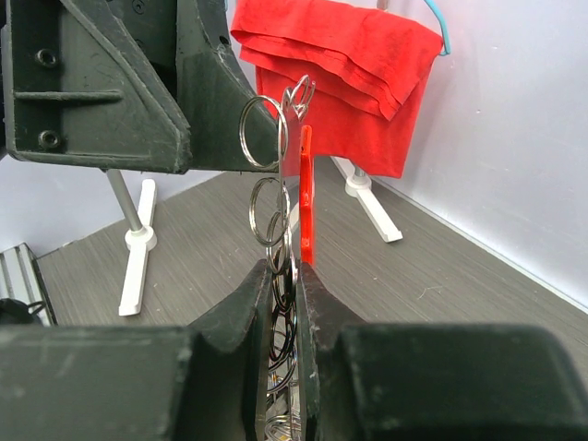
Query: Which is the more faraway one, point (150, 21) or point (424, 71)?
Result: Point (424, 71).
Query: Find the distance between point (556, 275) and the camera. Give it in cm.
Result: 62.9cm.
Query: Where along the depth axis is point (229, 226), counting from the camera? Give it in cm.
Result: 77.0cm.
